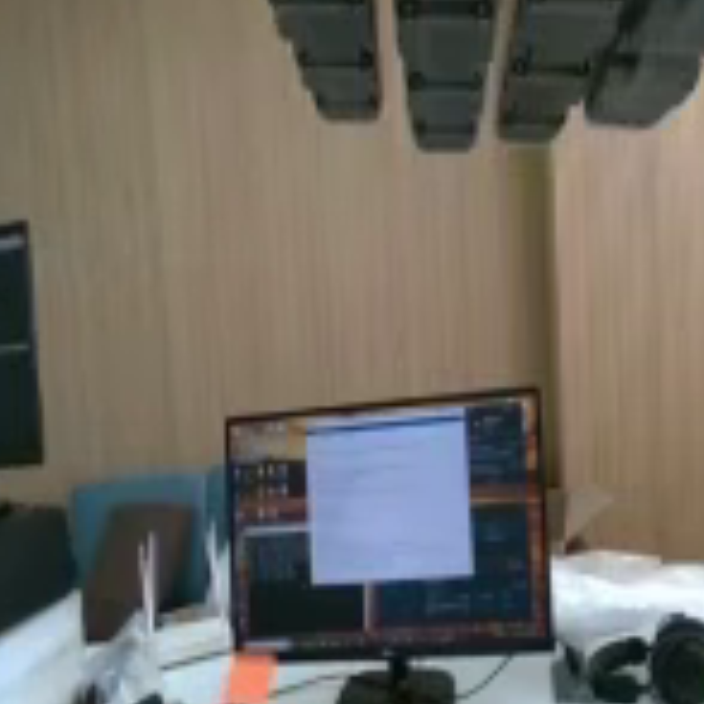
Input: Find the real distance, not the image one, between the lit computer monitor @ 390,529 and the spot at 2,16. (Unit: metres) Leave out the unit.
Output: 2.69
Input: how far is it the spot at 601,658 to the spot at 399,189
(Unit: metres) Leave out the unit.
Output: 1.93
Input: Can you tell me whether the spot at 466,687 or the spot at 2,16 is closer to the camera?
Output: spot at 466,687
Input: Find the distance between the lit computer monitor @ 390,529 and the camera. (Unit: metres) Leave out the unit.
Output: 1.08
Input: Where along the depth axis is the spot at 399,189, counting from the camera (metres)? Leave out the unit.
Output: 2.76
